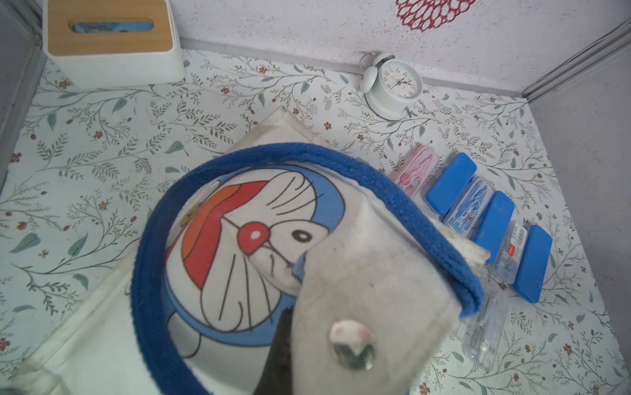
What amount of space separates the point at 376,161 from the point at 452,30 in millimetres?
328

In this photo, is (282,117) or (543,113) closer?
(282,117)

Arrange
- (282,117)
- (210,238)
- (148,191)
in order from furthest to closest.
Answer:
(282,117) > (148,191) > (210,238)

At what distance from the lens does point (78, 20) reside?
0.333 m

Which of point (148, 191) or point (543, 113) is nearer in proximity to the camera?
point (148, 191)

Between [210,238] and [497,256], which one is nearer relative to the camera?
[210,238]

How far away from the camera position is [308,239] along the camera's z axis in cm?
11.5

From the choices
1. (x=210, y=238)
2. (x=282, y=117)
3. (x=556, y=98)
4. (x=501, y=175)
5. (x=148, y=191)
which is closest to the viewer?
(x=210, y=238)

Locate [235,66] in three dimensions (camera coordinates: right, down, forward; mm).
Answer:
(-129, -237, 434)

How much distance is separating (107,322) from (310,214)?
1.111 ft

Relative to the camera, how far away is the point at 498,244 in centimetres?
44.2

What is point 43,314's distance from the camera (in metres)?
0.281

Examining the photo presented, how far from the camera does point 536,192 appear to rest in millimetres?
510

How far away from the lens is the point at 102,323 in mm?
287

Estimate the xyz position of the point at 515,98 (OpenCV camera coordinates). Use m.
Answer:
(0.578, -0.244, 0.591)

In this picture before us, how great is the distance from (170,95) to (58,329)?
0.354 metres

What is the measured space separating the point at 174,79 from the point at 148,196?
204 mm

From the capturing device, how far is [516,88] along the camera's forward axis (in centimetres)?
63.9

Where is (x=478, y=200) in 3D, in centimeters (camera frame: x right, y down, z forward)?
(37.0, 1.0, 45.7)

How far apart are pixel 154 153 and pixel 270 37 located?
0.319 meters

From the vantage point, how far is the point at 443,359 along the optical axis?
1.199 feet

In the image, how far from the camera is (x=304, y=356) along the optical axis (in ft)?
0.219

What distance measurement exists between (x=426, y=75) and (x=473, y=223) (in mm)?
365
